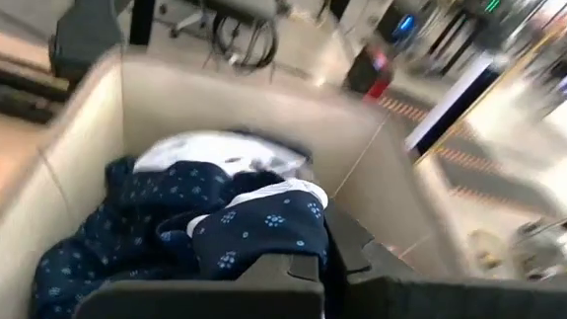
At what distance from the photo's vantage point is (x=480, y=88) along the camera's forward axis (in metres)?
1.682

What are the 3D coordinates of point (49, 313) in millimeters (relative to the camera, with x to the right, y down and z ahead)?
(-141, 93, 186)

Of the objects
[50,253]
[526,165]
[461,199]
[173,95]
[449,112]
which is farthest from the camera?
[526,165]

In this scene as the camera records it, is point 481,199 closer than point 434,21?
Yes

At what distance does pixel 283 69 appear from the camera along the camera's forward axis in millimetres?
2487

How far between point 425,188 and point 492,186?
2.972m

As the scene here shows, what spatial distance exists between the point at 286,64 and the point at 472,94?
138.4 centimetres

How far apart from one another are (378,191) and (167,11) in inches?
91.52

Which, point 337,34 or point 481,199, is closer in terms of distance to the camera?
point 481,199

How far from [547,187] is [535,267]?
57.84 inches

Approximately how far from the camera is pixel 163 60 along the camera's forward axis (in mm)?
306

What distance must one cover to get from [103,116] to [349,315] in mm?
275

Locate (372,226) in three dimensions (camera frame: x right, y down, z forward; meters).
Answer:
(0.093, 0.070, 0.338)

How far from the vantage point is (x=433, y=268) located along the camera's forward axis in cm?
25.8

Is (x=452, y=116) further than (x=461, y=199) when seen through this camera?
No

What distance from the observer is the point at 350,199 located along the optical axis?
1.272ft

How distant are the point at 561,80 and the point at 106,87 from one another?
506.0 cm

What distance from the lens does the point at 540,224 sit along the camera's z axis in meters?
2.366

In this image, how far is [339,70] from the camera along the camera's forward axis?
296.0 cm

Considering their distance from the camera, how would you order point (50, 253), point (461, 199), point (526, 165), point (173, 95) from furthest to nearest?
point (526, 165)
point (461, 199)
point (173, 95)
point (50, 253)

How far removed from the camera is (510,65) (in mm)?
1626

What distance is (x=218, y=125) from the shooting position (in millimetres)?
345

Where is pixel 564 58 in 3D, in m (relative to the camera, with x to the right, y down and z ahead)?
(3.297, -1.181, 3.833)
